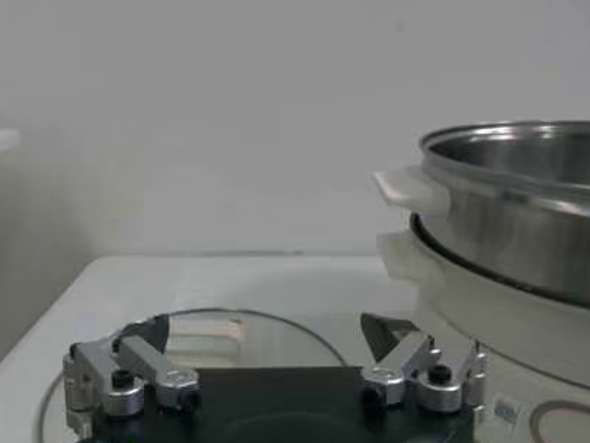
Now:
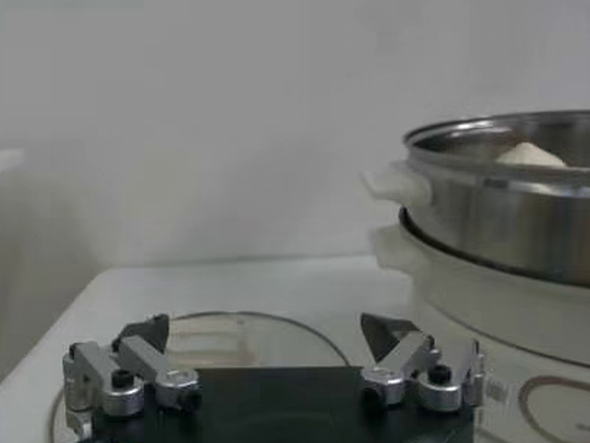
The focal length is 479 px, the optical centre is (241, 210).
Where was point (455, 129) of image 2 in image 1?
[475, 134]
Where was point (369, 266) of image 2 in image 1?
[377, 268]
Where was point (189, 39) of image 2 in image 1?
[197, 24]
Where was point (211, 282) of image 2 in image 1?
[208, 276]
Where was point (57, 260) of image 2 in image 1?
[49, 245]
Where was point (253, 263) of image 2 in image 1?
[251, 258]
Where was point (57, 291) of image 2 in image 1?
[48, 276]
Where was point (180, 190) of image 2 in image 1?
[180, 180]
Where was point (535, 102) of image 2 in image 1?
[548, 108]
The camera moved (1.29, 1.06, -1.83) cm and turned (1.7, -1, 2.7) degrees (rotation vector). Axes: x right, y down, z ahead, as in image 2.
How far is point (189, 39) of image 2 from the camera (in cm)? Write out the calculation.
In image 1: (197, 24)
Lens distortion: small
Without the rotation = (197, 24) rotated by (-1.7, 1, -2.7) degrees = (198, 42)
Disparity in x = 198 - 189 = 9 px, too small to triangulate
Depth ~ 66.1 cm
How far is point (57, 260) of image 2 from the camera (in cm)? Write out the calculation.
In image 1: (49, 245)
Lens distortion: small
Without the rotation = (49, 245) rotated by (-1.7, 1, -2.7) degrees = (60, 268)
Disparity in y = 268 - 260 = 8 px, too small to triangulate
Depth ~ 76.7 cm
